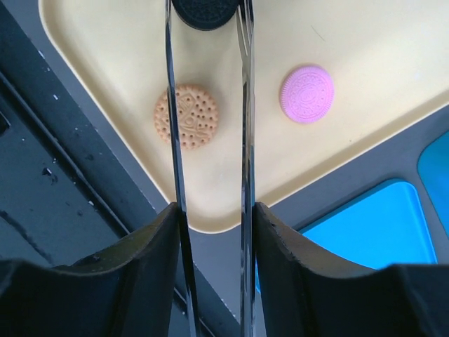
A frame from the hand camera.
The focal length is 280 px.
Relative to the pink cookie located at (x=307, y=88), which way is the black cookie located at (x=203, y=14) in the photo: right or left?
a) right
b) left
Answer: b) left
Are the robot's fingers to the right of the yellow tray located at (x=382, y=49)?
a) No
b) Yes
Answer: a) No
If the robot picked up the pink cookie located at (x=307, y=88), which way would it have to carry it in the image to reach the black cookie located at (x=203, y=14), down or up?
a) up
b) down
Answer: a) up
